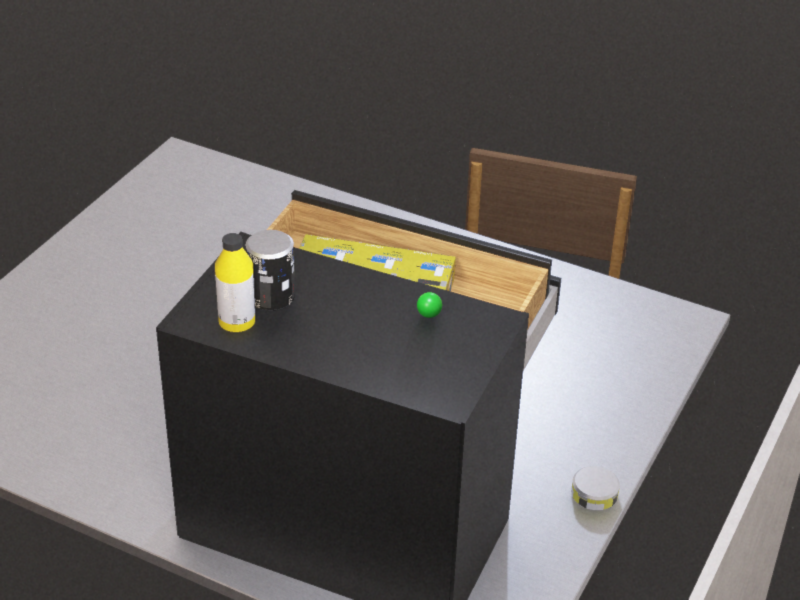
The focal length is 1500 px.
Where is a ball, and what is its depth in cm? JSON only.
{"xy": [429, 305], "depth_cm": 233.9}
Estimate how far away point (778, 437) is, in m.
2.612
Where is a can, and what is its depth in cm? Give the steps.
Location: (595, 488)
Edge pixels: (572, 484), (618, 491)
Size in pixels = sqrt((618 - 572)^2 + (491 - 484)^2) = 47 px
Physical size: about 8.3 cm
Depth = focal length * physical size / size in pixels = 1500 * 8.3 / 47 = 264.9 cm
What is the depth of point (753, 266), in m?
4.837
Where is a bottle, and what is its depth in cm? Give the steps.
Location: (234, 285)
Edge pixels: (216, 283), (252, 281)
Size in pixels = sqrt((252 - 216)^2 + (283 - 281)^2) = 36 px
Physical size: about 5.4 cm
Depth = focal length * physical size / size in pixels = 1500 * 5.4 / 36 = 225.0 cm
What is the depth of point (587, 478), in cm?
271.1
